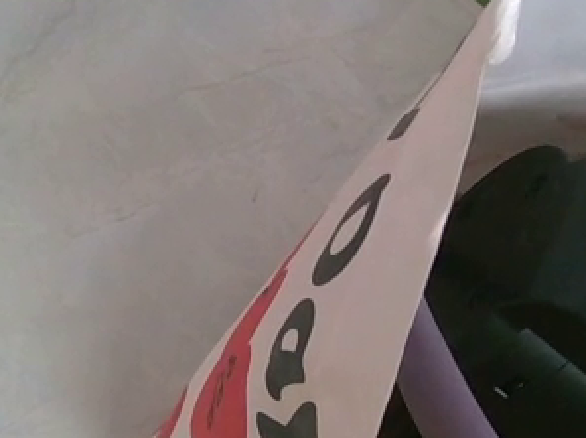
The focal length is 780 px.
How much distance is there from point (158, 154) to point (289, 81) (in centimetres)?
7.2

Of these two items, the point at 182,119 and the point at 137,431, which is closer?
the point at 137,431

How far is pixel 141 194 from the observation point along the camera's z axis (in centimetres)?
33.1

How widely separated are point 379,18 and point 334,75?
42 millimetres

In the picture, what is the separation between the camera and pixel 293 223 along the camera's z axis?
34.9 centimetres

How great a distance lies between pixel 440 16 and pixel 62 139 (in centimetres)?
20.0

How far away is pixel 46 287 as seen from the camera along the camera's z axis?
311 mm

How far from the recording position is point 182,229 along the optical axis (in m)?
0.333

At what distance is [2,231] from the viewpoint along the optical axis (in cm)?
31.0

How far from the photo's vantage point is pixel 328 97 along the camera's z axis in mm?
368

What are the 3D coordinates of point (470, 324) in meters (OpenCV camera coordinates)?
(0.034, 0.020, 0.145)

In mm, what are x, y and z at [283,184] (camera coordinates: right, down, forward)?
(-4, -16, 352)

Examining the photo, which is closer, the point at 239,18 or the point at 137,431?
the point at 137,431

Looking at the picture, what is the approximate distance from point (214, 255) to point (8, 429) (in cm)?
10.5

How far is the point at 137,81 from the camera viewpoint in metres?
0.340

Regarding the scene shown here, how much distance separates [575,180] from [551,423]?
0.045 m

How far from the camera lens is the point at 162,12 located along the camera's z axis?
351 mm

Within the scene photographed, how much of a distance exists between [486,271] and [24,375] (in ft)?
0.705

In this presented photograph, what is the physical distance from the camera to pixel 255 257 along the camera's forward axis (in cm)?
34.0

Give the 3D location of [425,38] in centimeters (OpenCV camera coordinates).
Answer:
(6.8, -9.2, 39.2)
